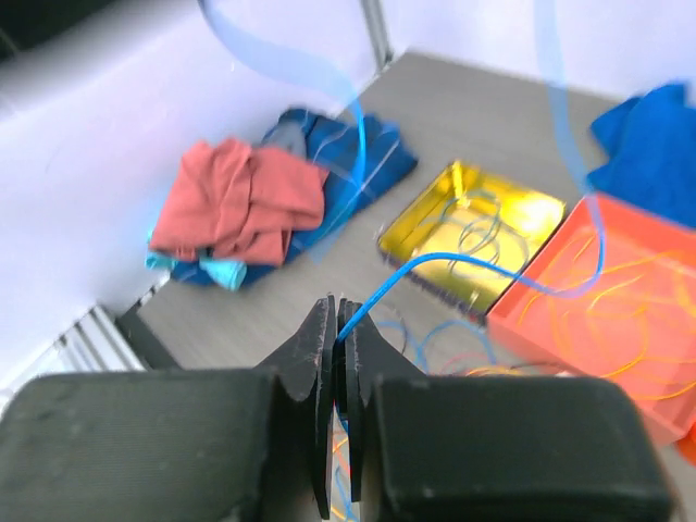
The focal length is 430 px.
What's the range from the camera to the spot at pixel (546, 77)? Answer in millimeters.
The spot at pixel (546, 77) sits about 681 mm away.
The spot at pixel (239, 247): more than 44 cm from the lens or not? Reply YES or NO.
YES
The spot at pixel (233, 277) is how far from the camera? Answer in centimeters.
59 cm from the camera.
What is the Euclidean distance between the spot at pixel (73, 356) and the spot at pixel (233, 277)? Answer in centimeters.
Somewhere around 30 cm.
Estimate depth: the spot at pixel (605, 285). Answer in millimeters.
Maybe 482 mm.
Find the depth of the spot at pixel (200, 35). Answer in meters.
Close to 0.62 m.
